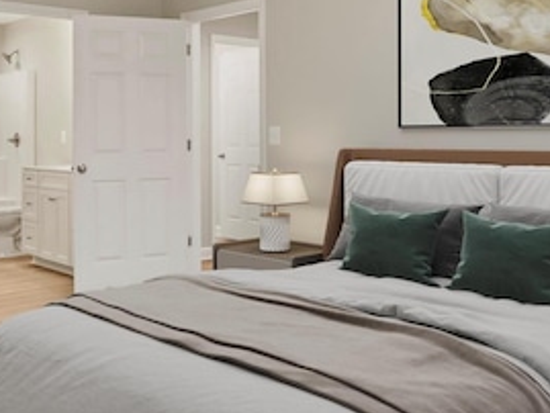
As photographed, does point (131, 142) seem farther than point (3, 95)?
No

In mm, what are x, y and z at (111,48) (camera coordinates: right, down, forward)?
(-1166, -1138, 5362)

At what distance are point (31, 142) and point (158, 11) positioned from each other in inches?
91.2

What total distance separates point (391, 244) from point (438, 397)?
1554 millimetres

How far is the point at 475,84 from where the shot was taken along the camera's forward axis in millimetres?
3790

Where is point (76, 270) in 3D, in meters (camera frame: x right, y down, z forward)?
(-1.35, 0.43, 5.23)

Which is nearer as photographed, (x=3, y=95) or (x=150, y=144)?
(x=150, y=144)

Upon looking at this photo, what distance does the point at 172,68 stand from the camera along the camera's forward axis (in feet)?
18.4

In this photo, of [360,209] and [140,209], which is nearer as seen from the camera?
[360,209]

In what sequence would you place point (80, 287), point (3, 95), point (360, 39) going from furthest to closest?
point (3, 95), point (80, 287), point (360, 39)

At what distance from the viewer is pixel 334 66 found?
4.54 meters

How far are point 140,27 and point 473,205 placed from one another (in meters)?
3.01

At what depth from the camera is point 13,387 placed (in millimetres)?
2451

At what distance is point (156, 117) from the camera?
5557mm

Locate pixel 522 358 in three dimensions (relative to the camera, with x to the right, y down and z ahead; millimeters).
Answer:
(677, 413, 2065)

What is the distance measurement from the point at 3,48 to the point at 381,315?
6.64 m

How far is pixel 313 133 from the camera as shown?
4.73 meters

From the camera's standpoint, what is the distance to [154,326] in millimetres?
2421

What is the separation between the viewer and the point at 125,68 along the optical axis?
542 cm

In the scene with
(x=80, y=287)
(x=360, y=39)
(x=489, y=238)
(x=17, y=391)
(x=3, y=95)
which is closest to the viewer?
(x=17, y=391)

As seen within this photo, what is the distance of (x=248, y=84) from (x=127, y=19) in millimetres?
2132

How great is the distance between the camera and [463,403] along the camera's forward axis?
1767mm

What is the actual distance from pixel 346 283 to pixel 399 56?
5.12 ft
